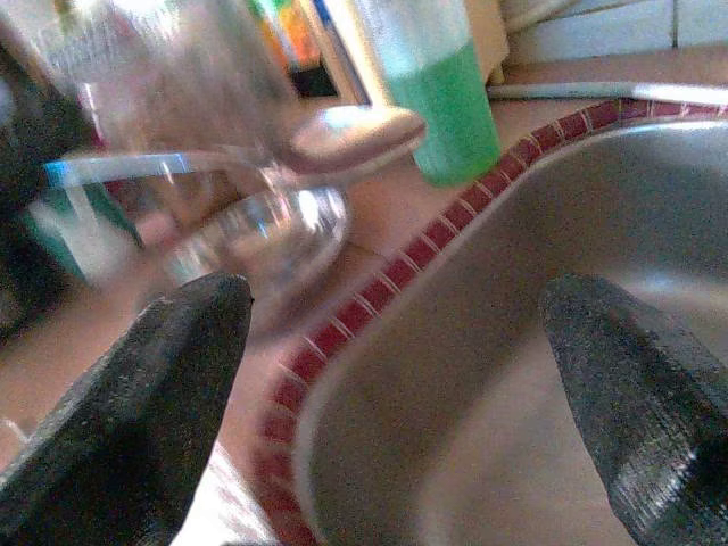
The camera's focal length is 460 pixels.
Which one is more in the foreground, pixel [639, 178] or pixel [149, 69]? pixel [639, 178]
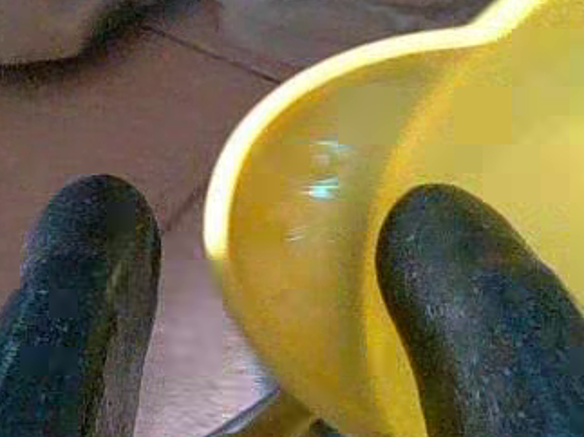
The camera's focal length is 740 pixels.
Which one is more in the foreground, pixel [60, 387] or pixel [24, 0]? pixel [60, 387]
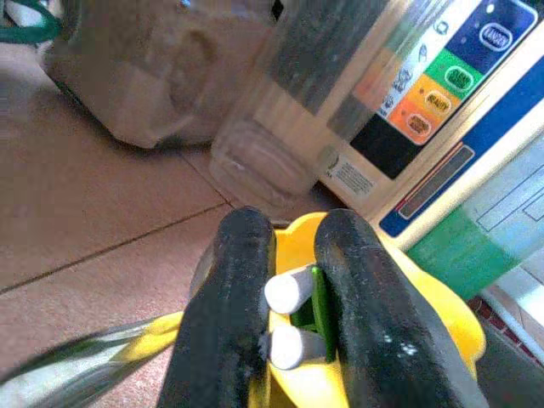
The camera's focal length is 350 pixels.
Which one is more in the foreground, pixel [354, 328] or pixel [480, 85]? pixel [354, 328]
